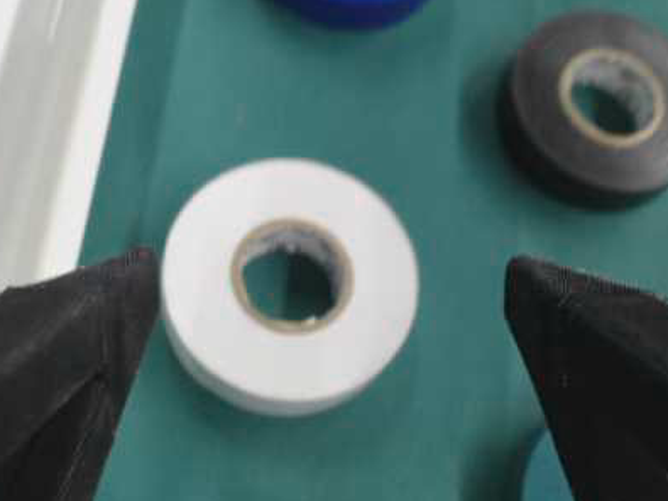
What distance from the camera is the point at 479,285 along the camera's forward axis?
34.3 centimetres

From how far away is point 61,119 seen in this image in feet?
1.008

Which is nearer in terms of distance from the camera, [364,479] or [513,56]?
[364,479]

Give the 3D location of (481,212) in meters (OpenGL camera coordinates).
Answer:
(0.048, 0.012, -0.354)

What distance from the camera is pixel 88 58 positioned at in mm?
299

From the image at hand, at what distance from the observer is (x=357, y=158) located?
352mm

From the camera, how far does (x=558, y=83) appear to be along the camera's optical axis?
35.7cm

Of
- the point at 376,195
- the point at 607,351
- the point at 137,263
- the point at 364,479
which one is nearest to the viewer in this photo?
the point at 607,351

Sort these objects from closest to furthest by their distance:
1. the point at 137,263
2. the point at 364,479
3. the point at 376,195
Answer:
1. the point at 137,263
2. the point at 364,479
3. the point at 376,195

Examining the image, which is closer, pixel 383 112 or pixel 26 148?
pixel 26 148

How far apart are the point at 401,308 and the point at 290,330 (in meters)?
0.034

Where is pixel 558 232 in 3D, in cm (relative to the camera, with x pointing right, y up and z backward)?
(7.4, 0.6, -35.6)

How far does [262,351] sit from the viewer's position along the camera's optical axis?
303 mm

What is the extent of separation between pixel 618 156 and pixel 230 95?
0.418 feet

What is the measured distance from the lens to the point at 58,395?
0.125 meters

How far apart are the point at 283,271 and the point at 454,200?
0.207 ft

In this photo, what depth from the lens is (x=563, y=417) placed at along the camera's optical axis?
150 mm

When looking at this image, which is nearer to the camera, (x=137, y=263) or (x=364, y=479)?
(x=137, y=263)

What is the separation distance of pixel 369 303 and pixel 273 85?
0.288ft

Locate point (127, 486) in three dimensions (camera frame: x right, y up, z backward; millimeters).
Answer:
(-57, -65, -298)

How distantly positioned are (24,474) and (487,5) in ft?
0.965

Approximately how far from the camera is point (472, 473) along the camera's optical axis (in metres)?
0.320
